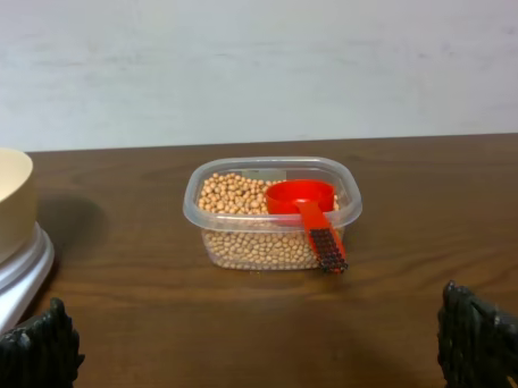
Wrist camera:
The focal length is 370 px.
Prompt: Distance from the end of the fingers to the scoop, please. (in centimeters)
Response: 27.7 centimeters.

Prompt: Q: lateral offset of the container located at (x=253, y=242) from the end effector's fingertips. (in centimeters)
Response: Right: 0.5 centimeters.

